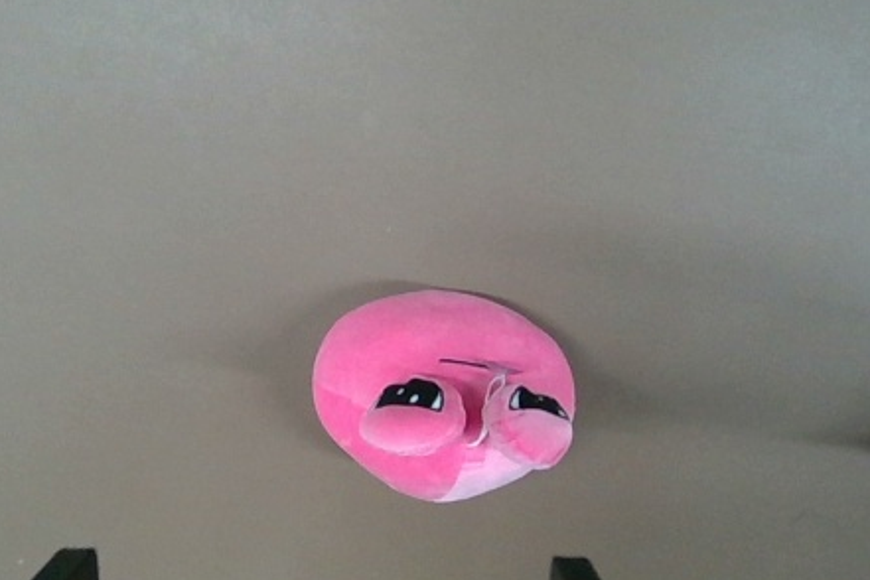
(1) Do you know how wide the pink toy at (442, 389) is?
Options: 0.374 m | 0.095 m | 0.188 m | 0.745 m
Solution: 0.188 m
